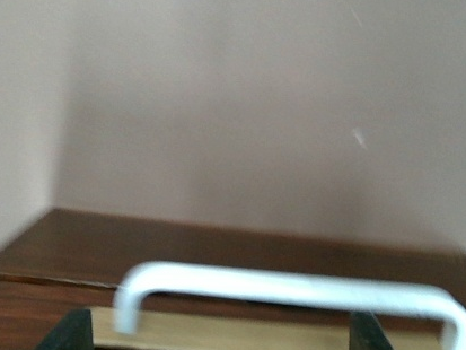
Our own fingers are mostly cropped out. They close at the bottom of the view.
How far should the hand move laterally to line up with the handle near (158, 277)?
Left: 30 millimeters.
in gripper frame, up/down to the handle near (158, 277)?
Up: 11 millimeters.
How far into the scene is the handle near (158, 277), counting from the camera?
Around 196 millimeters.
